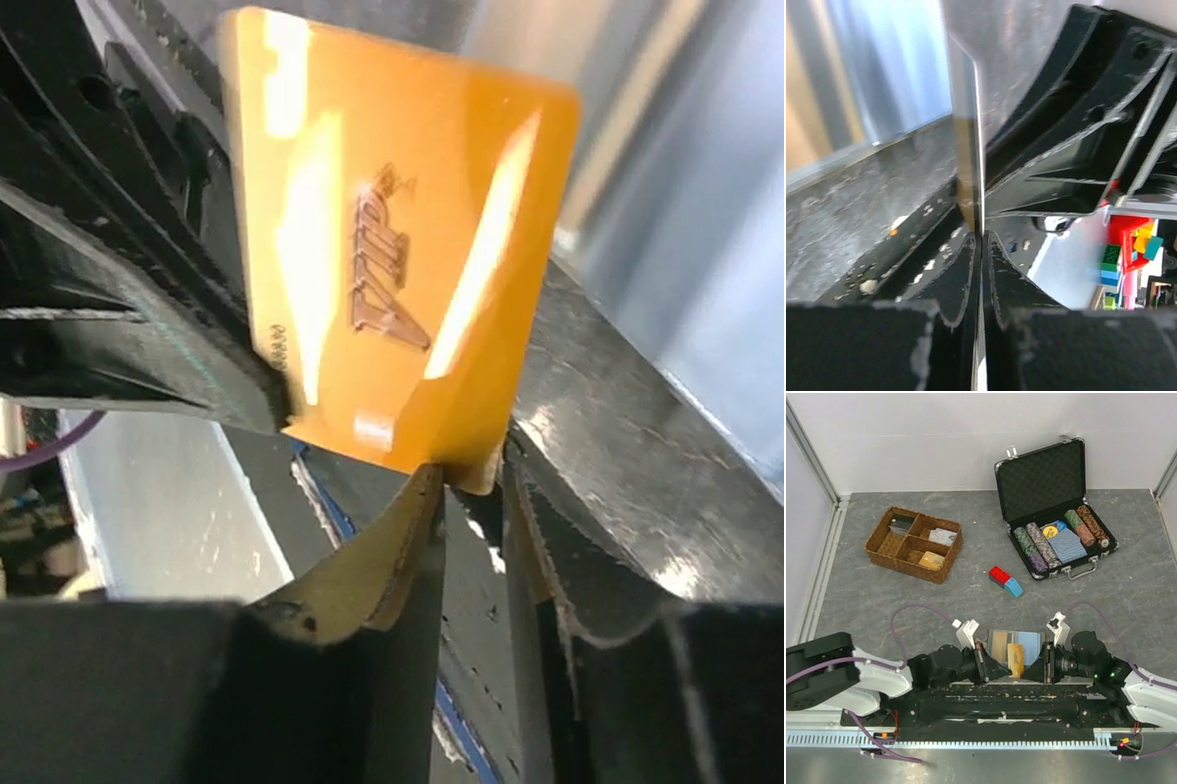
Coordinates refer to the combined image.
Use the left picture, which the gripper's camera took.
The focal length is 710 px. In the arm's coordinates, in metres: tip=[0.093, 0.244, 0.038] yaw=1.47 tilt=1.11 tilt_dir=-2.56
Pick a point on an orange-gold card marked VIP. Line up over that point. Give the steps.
Orange-gold card marked VIP: at (394, 261)
Spot straight below the gripper: (580, 456)
Offset right in the picture ≈ 0.014 m (measured in the arm's xy plane; from this camera angle, the point appears left of the landing spot)
Offset up in the picture ≈ 0.043 m
Picture right, in the arm's axes = (cos(yaw), sin(yaw)) = (cos(1.47), sin(1.47)) = (0.101, 0.995)
Picture up, in the arm's axes = (-sin(yaw), cos(yaw)) = (-0.995, 0.101)
Move = offset right · picture right + offset up · picture up = 0.014 · (0.101, 0.995) + 0.043 · (-0.995, 0.101) = (-0.041, 0.018) m
Target = tip + move = (0.093, 0.244) + (-0.041, 0.018) = (0.052, 0.262) m
Distance to move = √((-0.041)² + 0.018²) = 0.045 m
Lined up before the move (within 0.02 m)? 0.045 ≥ 0.02, so no
